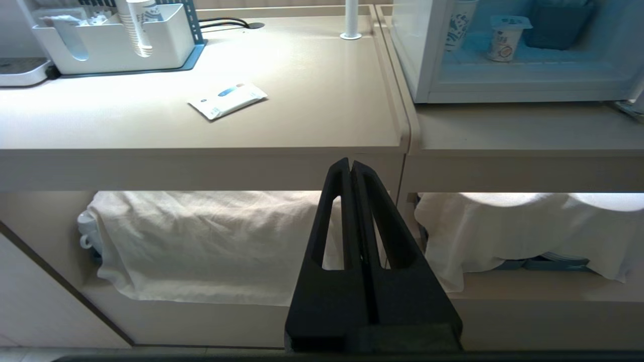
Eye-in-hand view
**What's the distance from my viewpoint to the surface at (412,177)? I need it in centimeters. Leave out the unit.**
56.0

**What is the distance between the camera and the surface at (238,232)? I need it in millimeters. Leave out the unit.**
837

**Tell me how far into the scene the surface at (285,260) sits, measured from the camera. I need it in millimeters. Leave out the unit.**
854

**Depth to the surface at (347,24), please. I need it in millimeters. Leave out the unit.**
848

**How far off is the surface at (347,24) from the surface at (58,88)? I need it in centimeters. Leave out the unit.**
67.9

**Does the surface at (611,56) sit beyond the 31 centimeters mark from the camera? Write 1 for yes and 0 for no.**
1

